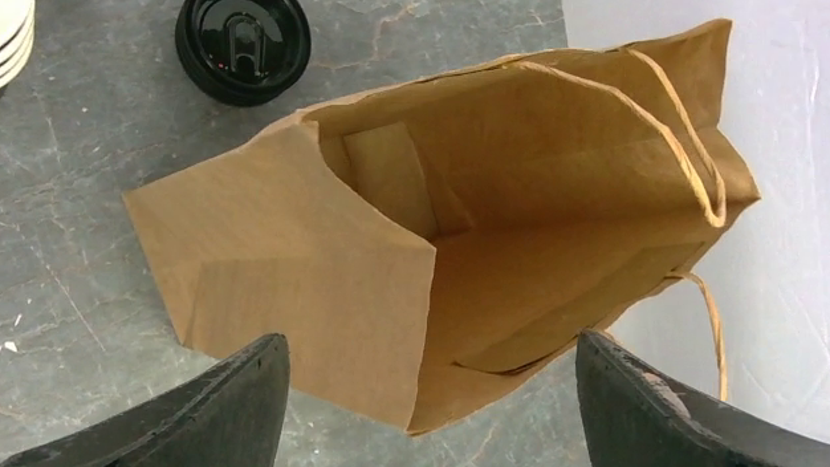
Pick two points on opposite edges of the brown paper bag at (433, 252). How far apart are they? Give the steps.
Physical size ≈ 38.6 cm
Edges: (171, 318), (750, 173)
Apparent size = √((750 - 171)² + (318 - 173)²) = 597 px
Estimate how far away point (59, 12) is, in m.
0.384
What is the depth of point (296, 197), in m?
0.207
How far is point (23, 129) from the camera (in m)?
0.371
